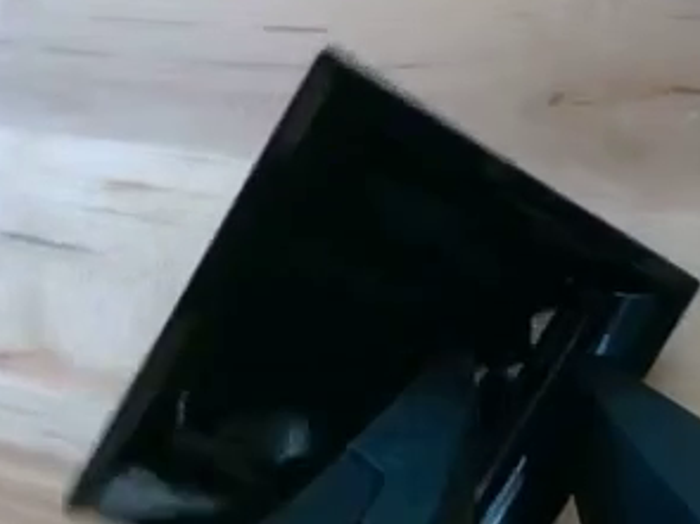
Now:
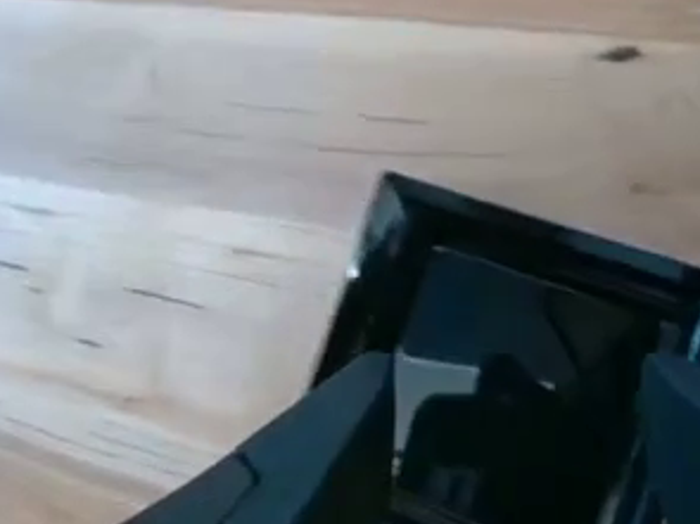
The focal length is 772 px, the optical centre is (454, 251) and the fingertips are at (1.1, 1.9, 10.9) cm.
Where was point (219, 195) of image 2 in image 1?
[95, 122]
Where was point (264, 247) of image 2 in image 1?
[153, 179]
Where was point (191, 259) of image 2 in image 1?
[68, 196]
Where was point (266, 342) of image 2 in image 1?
[156, 286]
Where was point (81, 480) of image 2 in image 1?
out of view
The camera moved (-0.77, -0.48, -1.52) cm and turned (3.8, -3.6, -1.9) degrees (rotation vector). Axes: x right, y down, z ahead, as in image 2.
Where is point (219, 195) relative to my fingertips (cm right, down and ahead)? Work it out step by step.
Same point in image 1: (95, 122)
Lens distortion: small
With the camera's turn undone = (95, 122) rotated by (-3.8, 3.6, 1.9) degrees = (159, 166)
Parallax in x = 159 - 219 = -60 px
Pixels from centre = 159 - 454 = -295 px
Depth = (focal length * move right - pixels from centre * move ahead) / parallax = (772 * (-0.77) - (-295) * (-1.52)) / (-60) = (-594.44 - 448.4) / (-60) = -1042.84 / (-60) = 17.4 cm
Right of the camera = (x - centre x) * depth / focal length = (219 - 454) * 17.4 / 772 = -5.3 cm
Down from the camera = (y - centre y) * depth / focal length = (195 - 251) * 17.4 / 772 = -1.3 cm
Offset = (right, down, depth) - fingertips = (-5.3, -1.3, 17.4) - (1.1, 1.9, 10.9) = (-6.4, -3.2, 6.5) cm
Between the fingers? no
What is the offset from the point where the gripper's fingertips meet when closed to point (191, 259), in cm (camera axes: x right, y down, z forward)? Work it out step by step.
Same point in image 1: (68, 196)
Lens distortion: small
With the camera's turn undone = (68, 196) rotated by (-3.8, 3.6, 1.9) degrees = (129, 237)
Parallax in x = 129 - 191 = -62 px
Pixels from centre = 129 - 454 = -325 px
Depth = (focal length * move right - pixels from centre * move ahead) / parallax = (772 * (-0.77) - (-325) * (-1.52)) / (-62) = (-594.44 - 494) / (-62) = -1088.44 / (-62) = 17.6 cm
Right of the camera = (x - centre x) * depth / focal length = (191 - 454) * 17.6 / 772 = -6.0 cm
Down from the camera = (y - centre y) * depth / focal length = (259 - 251) * 17.6 / 772 = 0.2 cm
Offset = (right, down, depth) - fingertips = (-6.0, 0.2, 17.6) - (1.1, 1.9, 10.9) = (-7.1, -1.7, 6.7) cm
Between the fingers? no
